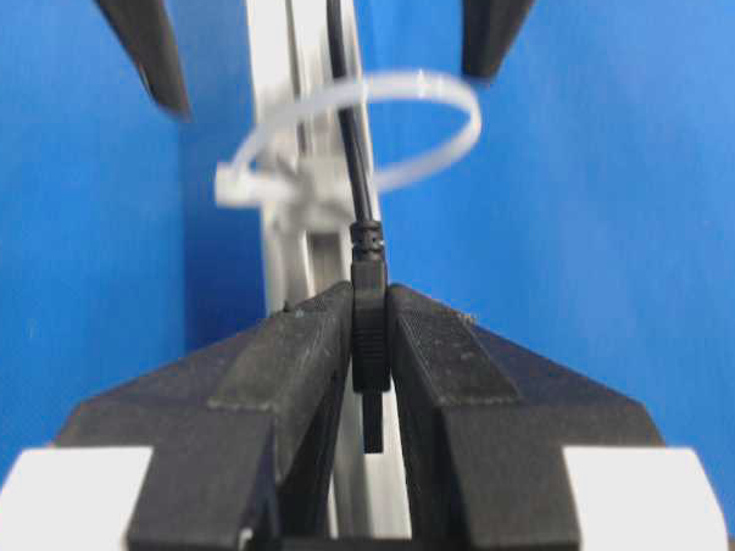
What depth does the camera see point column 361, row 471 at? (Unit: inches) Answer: Roughly 6.8 inches from the viewpoint.
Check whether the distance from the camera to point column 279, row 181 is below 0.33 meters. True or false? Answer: true
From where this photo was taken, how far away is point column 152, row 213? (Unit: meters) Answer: I'd say 0.212 meters.
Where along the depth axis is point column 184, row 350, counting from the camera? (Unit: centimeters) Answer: I'd estimate 20.0 centimeters.
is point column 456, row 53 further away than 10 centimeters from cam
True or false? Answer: true
